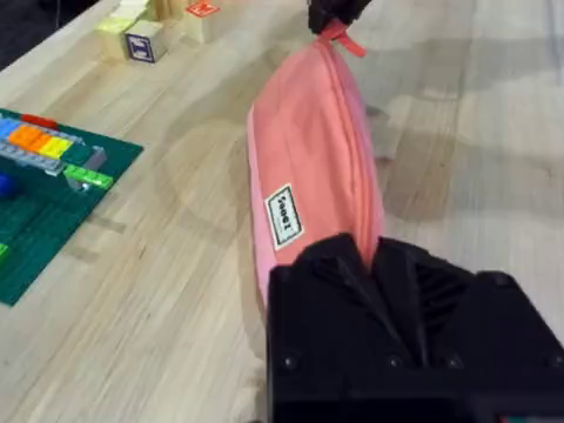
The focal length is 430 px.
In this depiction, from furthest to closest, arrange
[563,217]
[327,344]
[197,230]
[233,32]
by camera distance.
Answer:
1. [233,32]
2. [563,217]
3. [197,230]
4. [327,344]

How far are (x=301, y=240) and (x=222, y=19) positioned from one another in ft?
1.28

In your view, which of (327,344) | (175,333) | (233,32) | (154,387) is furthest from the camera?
(233,32)

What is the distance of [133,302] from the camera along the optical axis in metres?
0.27

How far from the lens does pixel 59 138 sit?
282 mm

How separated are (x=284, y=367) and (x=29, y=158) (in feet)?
0.80

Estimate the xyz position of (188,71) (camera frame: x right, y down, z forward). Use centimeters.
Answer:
(-9.7, -14.6, 44.1)

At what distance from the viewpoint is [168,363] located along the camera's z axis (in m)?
0.24

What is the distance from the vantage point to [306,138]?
23.9cm

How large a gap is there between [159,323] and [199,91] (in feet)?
0.81

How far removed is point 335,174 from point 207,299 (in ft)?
0.39

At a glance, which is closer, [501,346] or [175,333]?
[501,346]

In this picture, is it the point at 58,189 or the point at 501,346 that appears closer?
the point at 501,346

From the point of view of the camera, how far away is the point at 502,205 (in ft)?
1.10

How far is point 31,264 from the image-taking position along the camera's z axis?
0.922 ft

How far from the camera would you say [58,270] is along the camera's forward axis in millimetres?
282

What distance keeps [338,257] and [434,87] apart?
33.3cm

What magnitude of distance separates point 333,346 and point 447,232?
0.23m

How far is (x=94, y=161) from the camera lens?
279mm

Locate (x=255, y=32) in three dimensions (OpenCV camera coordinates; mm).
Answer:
(-31, -207, 496)

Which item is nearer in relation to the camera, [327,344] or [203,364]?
[327,344]

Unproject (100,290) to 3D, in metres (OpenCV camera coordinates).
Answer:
(-0.119, 0.052, 0.273)

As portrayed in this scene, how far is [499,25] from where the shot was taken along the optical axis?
51.9 centimetres
